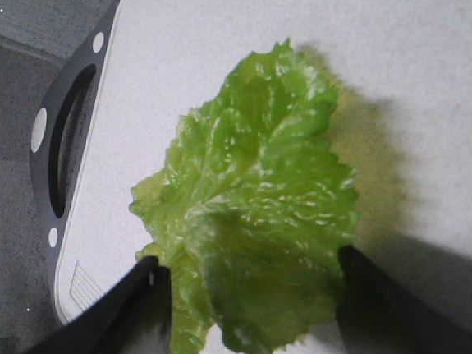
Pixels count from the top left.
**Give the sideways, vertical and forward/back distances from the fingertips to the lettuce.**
0.1 inches left, then 0.5 inches up, then 0.8 inches forward

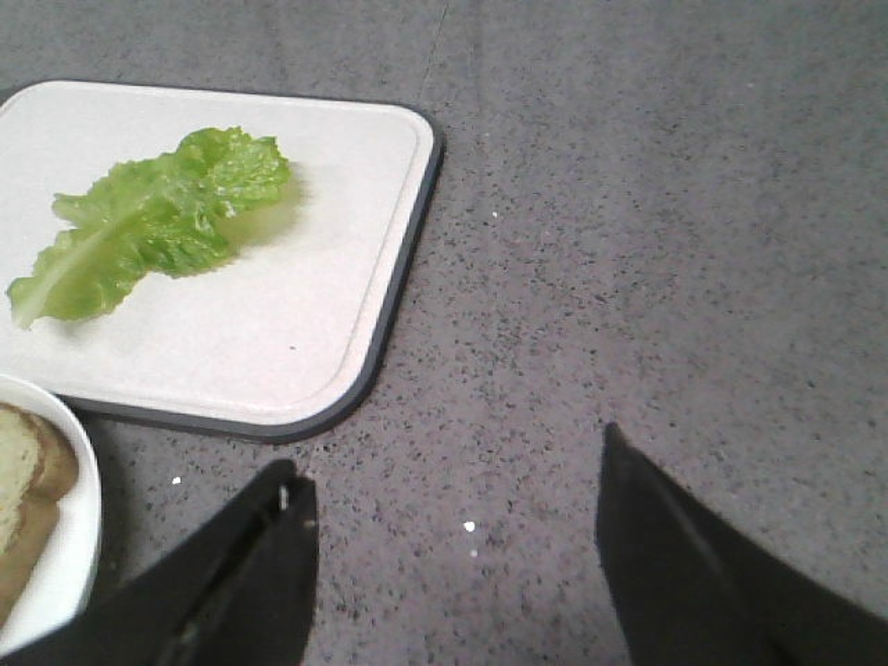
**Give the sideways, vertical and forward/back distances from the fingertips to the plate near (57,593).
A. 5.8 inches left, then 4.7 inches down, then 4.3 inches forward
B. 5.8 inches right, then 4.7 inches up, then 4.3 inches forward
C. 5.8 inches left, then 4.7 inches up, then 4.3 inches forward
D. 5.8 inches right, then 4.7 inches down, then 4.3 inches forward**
A.

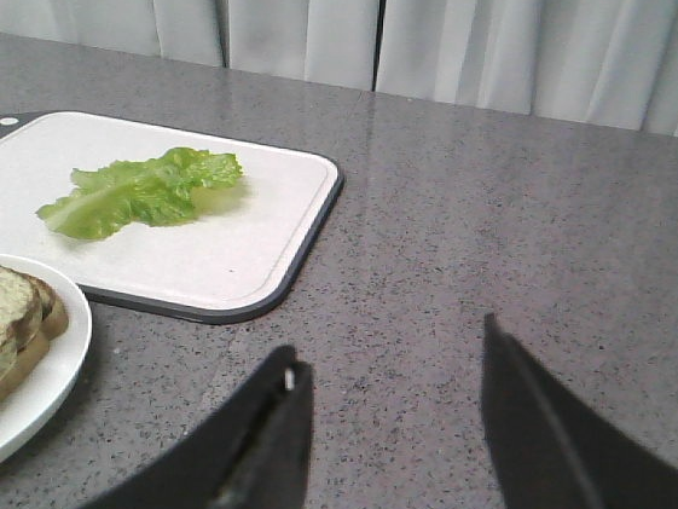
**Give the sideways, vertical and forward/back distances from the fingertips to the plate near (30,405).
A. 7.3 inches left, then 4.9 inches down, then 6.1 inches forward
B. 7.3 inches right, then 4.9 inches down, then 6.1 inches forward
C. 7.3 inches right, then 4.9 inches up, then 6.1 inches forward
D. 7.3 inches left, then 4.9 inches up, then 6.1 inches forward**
A.

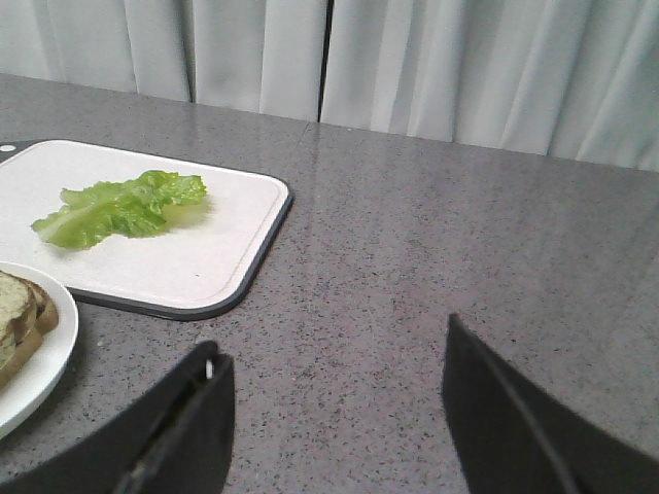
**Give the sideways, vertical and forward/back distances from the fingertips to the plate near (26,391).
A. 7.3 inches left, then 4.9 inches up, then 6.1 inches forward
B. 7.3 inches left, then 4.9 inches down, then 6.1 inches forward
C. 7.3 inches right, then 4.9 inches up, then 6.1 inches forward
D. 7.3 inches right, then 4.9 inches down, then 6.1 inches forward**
B.

